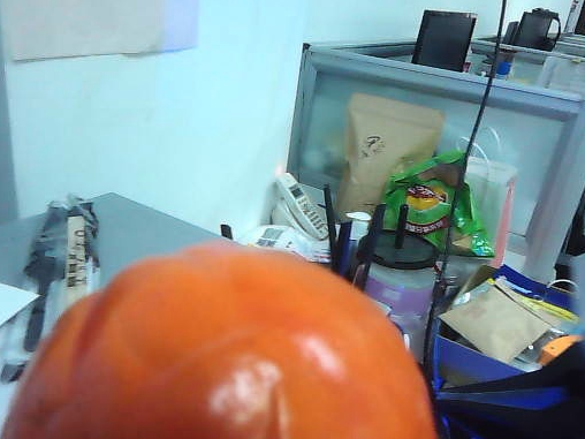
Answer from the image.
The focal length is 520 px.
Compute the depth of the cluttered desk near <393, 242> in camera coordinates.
about 92.4 centimeters
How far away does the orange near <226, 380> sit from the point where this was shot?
about 6.4 centimeters
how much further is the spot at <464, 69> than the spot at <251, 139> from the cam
about 83.1 centimeters
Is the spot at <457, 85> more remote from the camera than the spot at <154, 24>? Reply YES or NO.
YES
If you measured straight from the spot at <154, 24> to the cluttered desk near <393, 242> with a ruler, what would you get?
about 52.4 centimeters
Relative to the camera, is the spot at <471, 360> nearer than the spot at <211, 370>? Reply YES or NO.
NO
